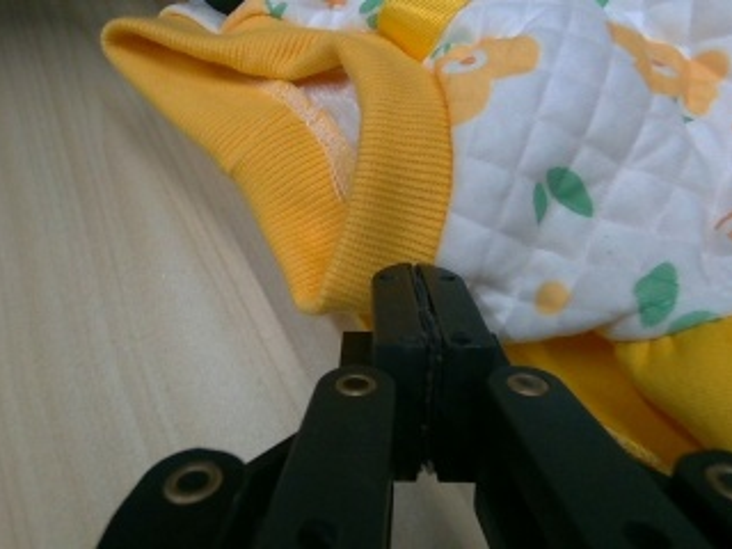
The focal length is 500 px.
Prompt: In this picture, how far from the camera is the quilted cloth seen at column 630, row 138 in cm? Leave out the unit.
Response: 11.2

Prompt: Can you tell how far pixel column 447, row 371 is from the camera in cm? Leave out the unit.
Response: 7.2

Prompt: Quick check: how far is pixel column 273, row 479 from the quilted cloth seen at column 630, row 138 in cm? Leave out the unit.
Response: 10.4

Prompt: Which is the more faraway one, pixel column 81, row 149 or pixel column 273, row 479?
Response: pixel column 81, row 149

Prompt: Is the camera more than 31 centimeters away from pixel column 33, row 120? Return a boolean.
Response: False

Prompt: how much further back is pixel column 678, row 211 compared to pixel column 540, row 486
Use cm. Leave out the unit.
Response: 4.4

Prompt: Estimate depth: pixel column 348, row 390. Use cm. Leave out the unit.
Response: 6.9

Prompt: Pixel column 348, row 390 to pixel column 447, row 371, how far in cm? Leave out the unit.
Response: 1.5

